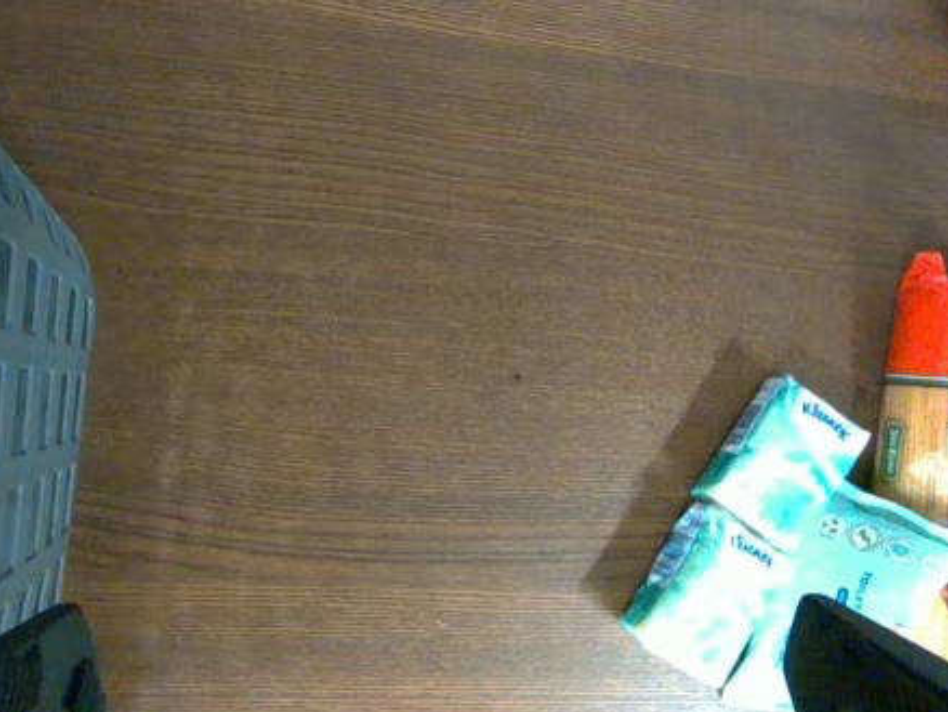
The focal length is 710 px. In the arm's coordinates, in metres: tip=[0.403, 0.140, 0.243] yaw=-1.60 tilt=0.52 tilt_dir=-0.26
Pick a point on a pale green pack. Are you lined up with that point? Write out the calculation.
Pale green pack: at (884, 559)
Spot straight below the gripper: (375, 484)
Gap right in the picture ≈ 0.253 m
Gap up in the picture ≈ -0.036 m
Picture right, in the arm's axes = (cos(yaw), sin(yaw)) = (cos(-1.60), sin(-1.60)) = (-0.029, -1.000)
Picture up, in the arm's axes = (-sin(yaw), cos(yaw)) = (1.000, -0.029)
Move = gap right * picture right + gap up * picture up = 0.253 * (-0.029, -1.000) + (-0.036) * (1.000, -0.029) = (-0.043, -0.252) m
Goal = tip + move = (0.403, 0.140) + (-0.043, -0.252) = (0.360, -0.112) m
Distance to move = sqrt((-0.043)^2 + (-0.252)^2) = 0.256 m
Lined up (within 0.02 m)? 0.256 >= 0.02, so no
